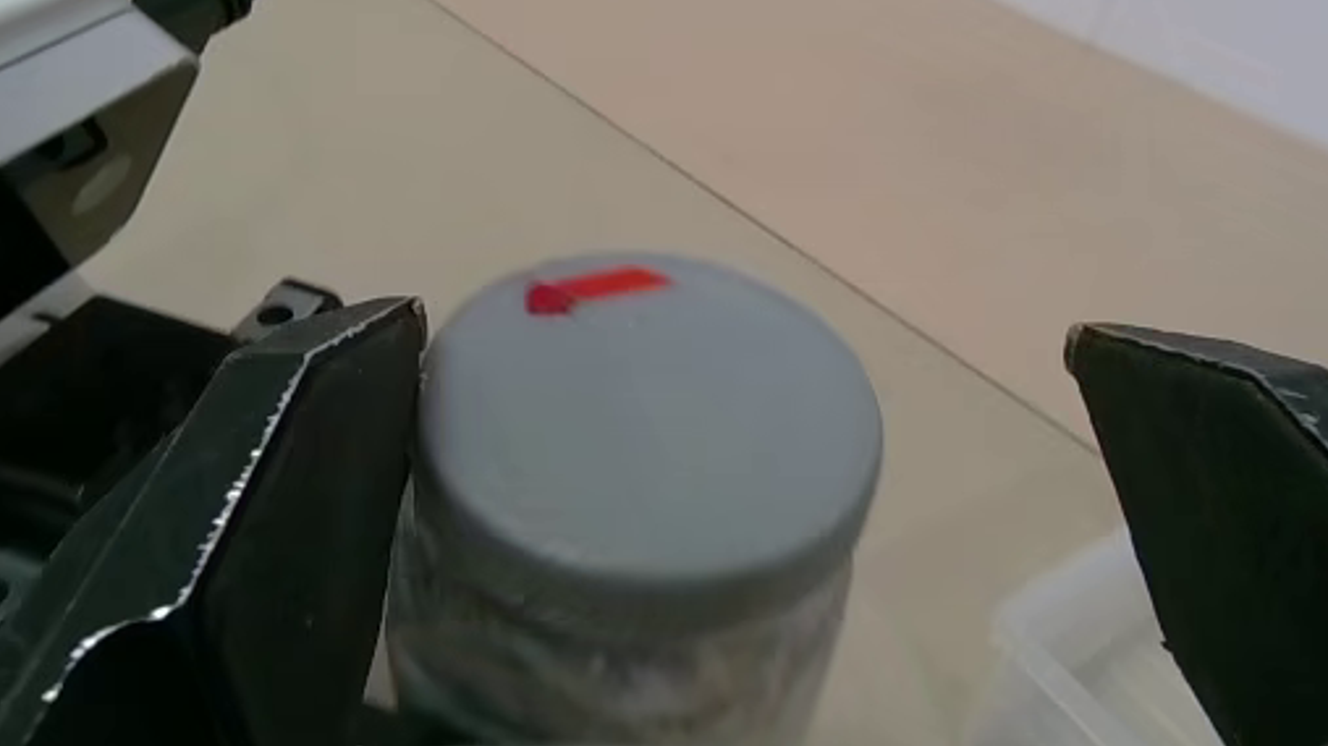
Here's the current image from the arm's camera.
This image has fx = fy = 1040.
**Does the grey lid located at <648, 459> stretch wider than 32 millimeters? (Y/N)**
Y

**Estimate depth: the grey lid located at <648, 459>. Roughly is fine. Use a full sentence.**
The range from the camera to the grey lid located at <648, 459> is 89 millimeters.

